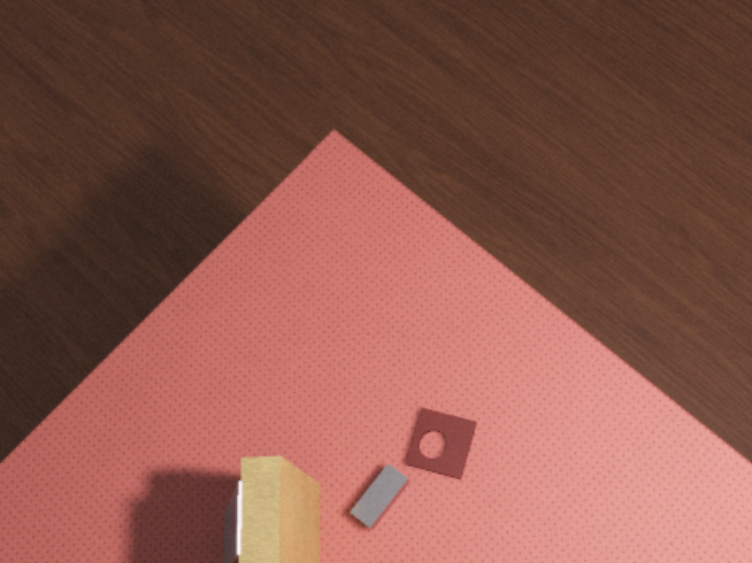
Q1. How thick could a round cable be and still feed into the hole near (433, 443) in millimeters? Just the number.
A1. 34

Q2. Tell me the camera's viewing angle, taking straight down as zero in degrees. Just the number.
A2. 22

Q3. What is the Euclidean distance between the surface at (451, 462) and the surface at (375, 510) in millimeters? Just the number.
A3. 105

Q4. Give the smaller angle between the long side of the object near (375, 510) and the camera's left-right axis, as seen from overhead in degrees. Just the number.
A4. 51

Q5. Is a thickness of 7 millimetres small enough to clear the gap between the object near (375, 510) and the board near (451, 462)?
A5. yes

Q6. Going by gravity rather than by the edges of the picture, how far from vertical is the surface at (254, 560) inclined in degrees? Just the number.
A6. 90

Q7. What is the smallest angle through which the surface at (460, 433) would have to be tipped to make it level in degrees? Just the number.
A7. 0

